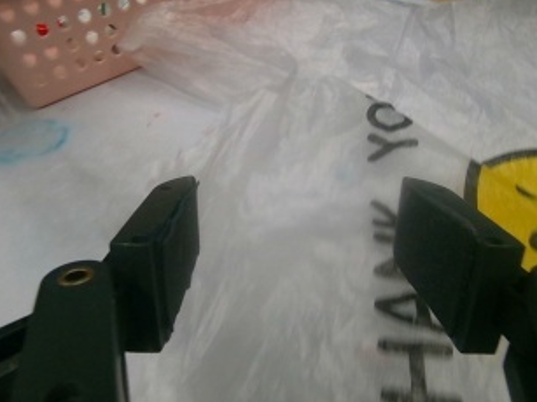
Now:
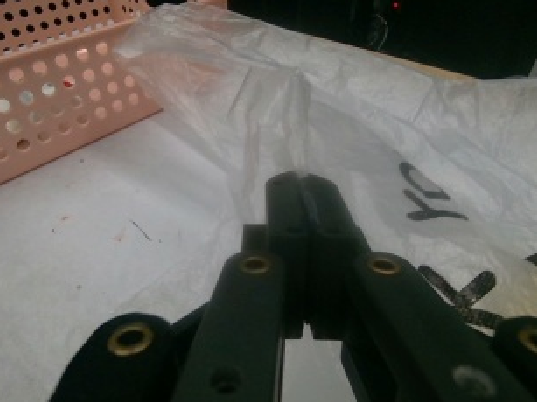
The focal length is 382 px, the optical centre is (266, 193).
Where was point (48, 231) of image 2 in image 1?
[144, 124]
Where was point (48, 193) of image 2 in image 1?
[138, 94]
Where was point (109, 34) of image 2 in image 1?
out of view
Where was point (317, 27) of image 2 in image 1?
out of view
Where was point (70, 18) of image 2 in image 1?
out of view
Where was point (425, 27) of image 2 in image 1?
out of view
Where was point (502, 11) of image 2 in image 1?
out of view
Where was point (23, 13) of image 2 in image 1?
out of view
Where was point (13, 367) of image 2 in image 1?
hidden
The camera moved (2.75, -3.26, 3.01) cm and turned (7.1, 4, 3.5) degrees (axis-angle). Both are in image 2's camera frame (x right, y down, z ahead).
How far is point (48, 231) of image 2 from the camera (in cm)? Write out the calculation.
Match in image 1: (144, 124)
Lens distortion: small
Corrected for the turn = (144, 124) rotated by (-7.1, -4, -3.5) degrees = (113, 179)
Disparity in x = 113 − 48 = 65 px
Pixels from centre = 113 − 266 = -153 px
Depth = (focal length × move right − pixels from centre × move ahead) / disparity = (382 × 2.75 − (-153) × 3.01) / 65 = (1050.5 − (-460.53)) / 65 = 1511.03 / 65 = 23.2 cm
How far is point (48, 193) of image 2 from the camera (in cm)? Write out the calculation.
Match in image 1: (138, 94)
Lens distortion: small
Corrected for the turn = (138, 94) rotated by (-7.1, -4, -3.5) degrees = (106, 150)
Disparity in x = 106 − 48 = 58 px
Pixels from centre = 106 − 266 = -160 px
Depth = (focal length × move right − pixels from centre × move ahead) / disparity = (382 × 2.75 − (-160) × 3.01) / 58 = (1050.5 − (-481.6)) / 58 = 1532.1 / 58 = 26.4 cm
